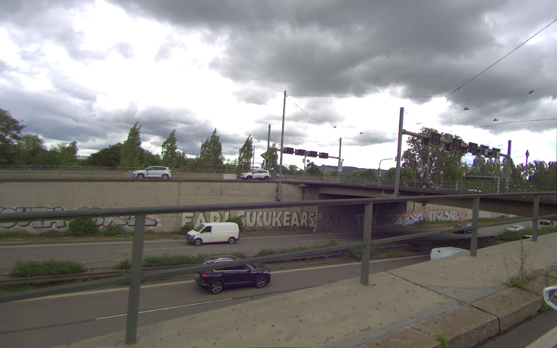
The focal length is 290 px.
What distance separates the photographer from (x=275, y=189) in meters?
38.8

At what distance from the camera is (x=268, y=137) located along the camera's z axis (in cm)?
5759

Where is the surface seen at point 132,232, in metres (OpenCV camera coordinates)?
(-15.32, 5.55, 29.49)

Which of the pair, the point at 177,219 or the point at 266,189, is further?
the point at 266,189

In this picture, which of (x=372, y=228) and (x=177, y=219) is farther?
(x=372, y=228)

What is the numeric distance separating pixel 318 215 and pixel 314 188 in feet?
12.7

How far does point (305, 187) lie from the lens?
4129 centimetres

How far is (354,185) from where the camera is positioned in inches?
1391

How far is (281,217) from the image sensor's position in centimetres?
3927

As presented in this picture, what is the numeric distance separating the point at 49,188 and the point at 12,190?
8.50 ft

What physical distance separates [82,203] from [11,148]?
12.3m

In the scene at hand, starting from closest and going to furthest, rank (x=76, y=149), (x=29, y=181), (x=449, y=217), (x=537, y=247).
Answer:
(x=537, y=247) → (x=29, y=181) → (x=76, y=149) → (x=449, y=217)

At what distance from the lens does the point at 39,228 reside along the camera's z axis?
2624cm

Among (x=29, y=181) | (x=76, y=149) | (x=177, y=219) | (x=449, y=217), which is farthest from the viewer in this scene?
(x=449, y=217)

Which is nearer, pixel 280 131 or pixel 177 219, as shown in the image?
pixel 177 219

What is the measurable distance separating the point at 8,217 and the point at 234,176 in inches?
972

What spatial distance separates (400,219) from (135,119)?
154 ft

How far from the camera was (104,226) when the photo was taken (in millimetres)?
28750

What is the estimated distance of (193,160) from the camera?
173 ft

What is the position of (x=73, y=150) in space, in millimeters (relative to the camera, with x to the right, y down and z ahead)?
(-26249, -3145, 36224)

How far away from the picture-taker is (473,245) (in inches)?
1330

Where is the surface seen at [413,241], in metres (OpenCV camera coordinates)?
(14.11, 6.71, 30.39)

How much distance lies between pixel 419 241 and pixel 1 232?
39.9 m
